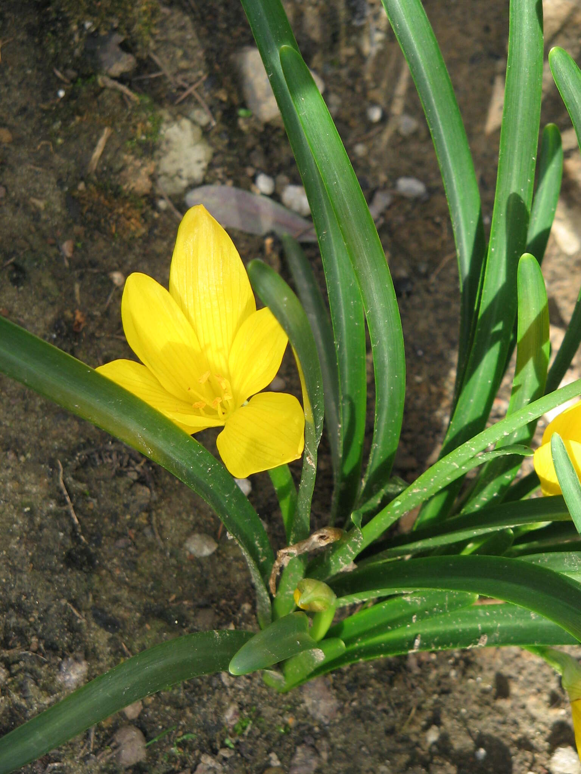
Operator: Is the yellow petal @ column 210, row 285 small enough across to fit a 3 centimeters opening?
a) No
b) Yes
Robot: b
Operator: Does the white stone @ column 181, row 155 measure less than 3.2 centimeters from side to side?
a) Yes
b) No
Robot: a
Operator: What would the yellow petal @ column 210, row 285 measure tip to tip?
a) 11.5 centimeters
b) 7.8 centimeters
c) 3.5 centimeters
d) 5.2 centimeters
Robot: c
